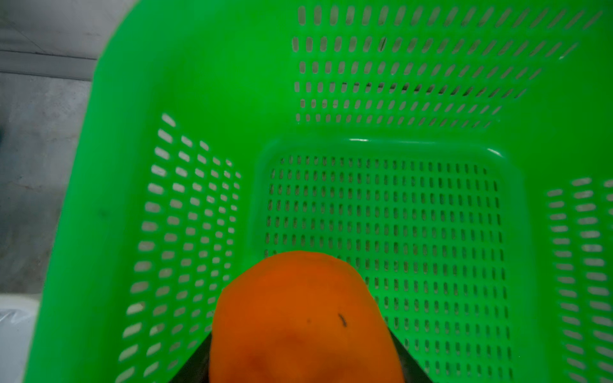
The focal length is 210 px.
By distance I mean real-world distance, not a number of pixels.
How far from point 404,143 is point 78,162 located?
0.184 m

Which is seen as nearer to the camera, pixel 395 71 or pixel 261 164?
pixel 395 71

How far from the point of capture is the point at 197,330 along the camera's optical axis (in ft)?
0.404

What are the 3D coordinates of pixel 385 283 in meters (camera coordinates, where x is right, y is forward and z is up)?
(0.062, 0.152, -0.053)

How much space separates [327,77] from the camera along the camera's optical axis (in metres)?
0.128

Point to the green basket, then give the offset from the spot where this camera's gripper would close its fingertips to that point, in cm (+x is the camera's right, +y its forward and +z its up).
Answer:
[199,82], offset (-4.8, 0.8, 10.4)

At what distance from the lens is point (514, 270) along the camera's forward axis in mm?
147

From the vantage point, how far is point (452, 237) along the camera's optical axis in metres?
0.155

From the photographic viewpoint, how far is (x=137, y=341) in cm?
9.1

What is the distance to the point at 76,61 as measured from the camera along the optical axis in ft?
0.665

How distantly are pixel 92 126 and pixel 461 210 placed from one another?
8.16 inches

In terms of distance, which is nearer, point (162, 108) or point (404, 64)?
point (162, 108)

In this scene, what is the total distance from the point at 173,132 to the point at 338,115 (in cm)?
10.7

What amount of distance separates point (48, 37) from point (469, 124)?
348 millimetres

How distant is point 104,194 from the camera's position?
75 millimetres

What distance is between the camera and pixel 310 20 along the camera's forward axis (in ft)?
0.333

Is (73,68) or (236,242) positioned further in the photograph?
(73,68)

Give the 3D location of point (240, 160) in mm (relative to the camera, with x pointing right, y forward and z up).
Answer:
(-39, 149, 27)
